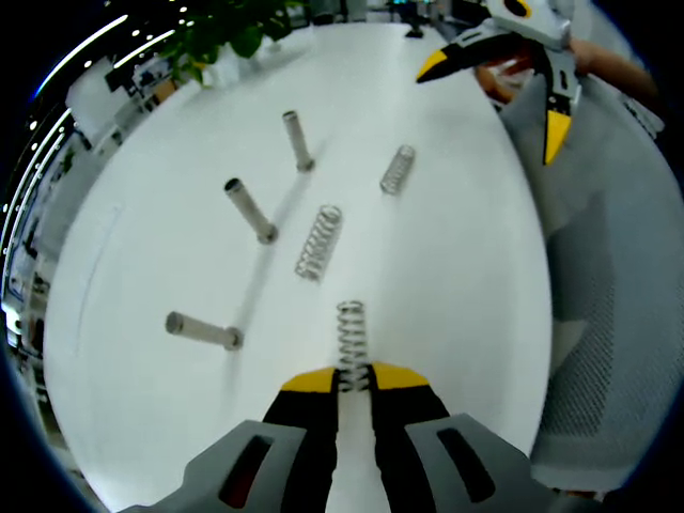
> What does the spring measure across? Give it in inches.
0.7 inches.
> What's the camera's distance to the pins?
a. 3.5 inches
b. 5.1 inches
b. 5.1 inches
